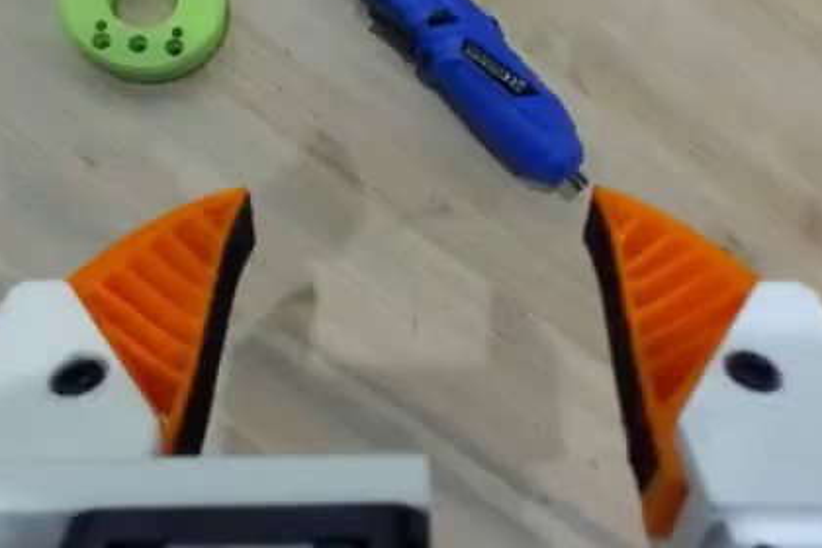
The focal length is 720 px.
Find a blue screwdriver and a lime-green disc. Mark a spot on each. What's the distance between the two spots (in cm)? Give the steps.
Blue screwdriver: at (433, 22), depth ≈ 40.6 cm
Lime-green disc: at (149, 55), depth ≈ 39.2 cm
Offset across the image ≈ 15.7 cm
Depth offset = 40.6 − 39.2 = 1.4 cm
Straight-line distance = √(offset across the image² + depth offset²) = √(15.7² + 1.4²) = 15.8 cm
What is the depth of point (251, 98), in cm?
41.7
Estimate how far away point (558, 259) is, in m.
0.43
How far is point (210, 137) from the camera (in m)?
0.41
